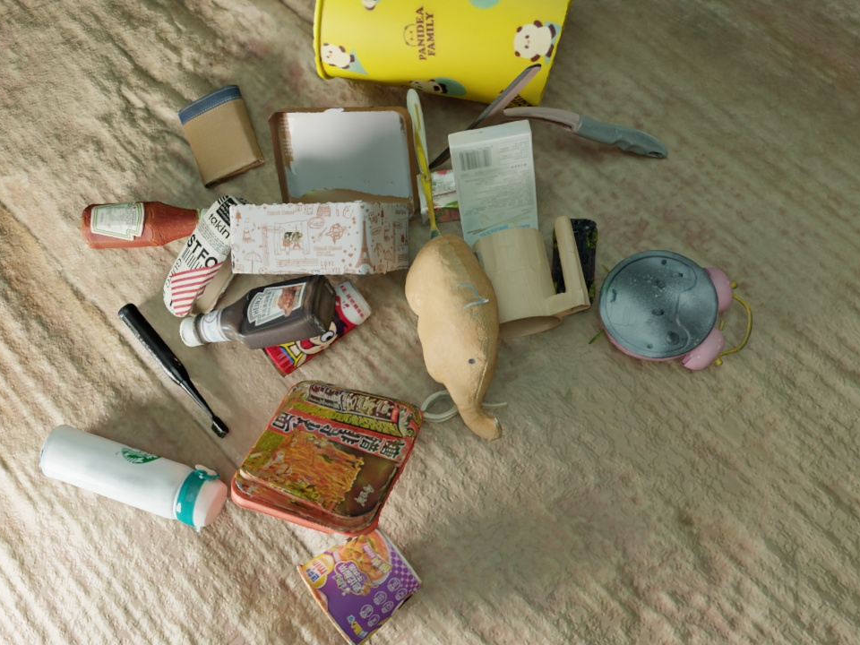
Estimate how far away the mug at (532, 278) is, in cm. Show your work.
Edge pixels: (516, 227), (542, 332)
True size across the line of sight ≈ 11.7 cm
Apparent size = sqrt((542 - 516)^2 + (332 - 227)^2) = 108 px
Focal length ≈ 820 px
Depth = focal length * true size / apparent size = 820 * 11.7 / 108 = 88.8 cm
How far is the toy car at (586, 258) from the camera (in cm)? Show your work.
Edge pixels: (593, 220), (589, 302)
True size across the line of sight ≈ 9.2 cm
Apparent size = sqrt((593 - 589)^2 + (302 - 220)^2) = 82 px
Depth = focal length * true size / apparent size = 820 * 9.2 / 82 = 92.0 cm
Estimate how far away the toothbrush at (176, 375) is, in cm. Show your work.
Edge pixels: (123, 306), (227, 433)
True size across the line of sight ≈ 20.4 cm
Apparent size = sqrt((227 - 123)^2 + (433 - 306)^2) = 164 px
Depth = focal length * true size / apparent size = 820 * 20.4 / 164 = 102.0 cm
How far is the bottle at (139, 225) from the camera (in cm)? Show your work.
Edge pixels: (80, 228), (198, 221)
True size across the line of sight ≈ 15.0 cm
Apparent size = sqrt((198 - 80)^2 + (228 - 221)^2) = 118 px
Depth = focal length * true size / apparent size = 820 * 15.0 / 118 = 104.2 cm
